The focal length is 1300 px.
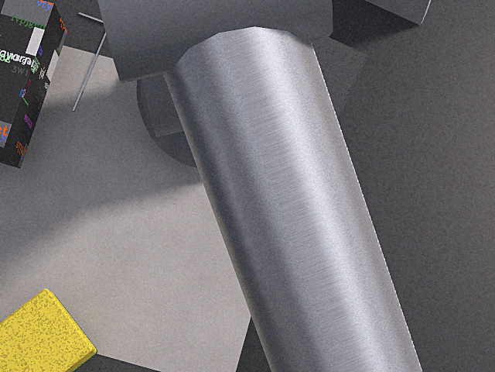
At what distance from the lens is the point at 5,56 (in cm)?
107.4

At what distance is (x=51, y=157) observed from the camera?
113.5 centimetres

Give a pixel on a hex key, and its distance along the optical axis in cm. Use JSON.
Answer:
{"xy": [93, 60], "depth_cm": 115.0}

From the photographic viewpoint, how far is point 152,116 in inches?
39.50

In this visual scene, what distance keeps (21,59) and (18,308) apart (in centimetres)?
20.5

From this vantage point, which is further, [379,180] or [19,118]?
[379,180]

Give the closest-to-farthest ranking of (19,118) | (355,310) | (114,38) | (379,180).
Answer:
(114,38), (355,310), (19,118), (379,180)

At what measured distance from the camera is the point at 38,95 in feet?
3.676

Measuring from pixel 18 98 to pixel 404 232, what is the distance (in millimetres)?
782

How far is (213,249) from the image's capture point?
3.664 feet

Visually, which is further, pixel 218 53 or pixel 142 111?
pixel 142 111

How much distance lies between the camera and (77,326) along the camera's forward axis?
1081mm

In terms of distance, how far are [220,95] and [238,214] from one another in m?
0.061

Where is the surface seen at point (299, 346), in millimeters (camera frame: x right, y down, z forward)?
(26, 80, 655)

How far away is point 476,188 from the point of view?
5.705ft

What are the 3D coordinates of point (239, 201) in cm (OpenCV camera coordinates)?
(-0.4, 0.7, 64.2)

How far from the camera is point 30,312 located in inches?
42.14

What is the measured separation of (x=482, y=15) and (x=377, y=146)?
23.6 cm
